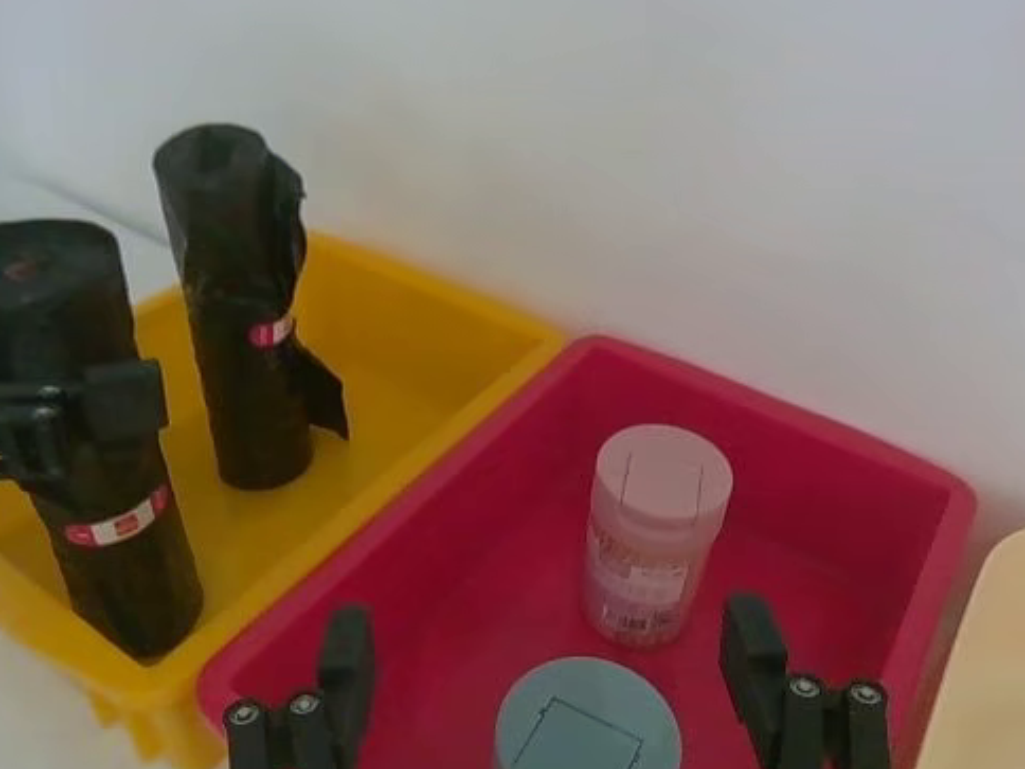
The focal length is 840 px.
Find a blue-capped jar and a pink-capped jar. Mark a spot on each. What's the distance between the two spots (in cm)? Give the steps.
Blue-capped jar: at (574, 738), depth ≈ 21.9 cm
Pink-capped jar: at (659, 528), depth ≈ 28.8 cm
Difference in the image plane ≈ 5.9 cm
Depth difference = 28.8 - 21.9 = 6.9 cm
Total distance = √(difference in the image plane² + depth difference²) = √(5.9² + 6.9²) = 9.1 cm
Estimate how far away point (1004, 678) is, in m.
0.334
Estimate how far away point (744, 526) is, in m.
0.385
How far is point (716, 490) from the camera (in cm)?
29.4
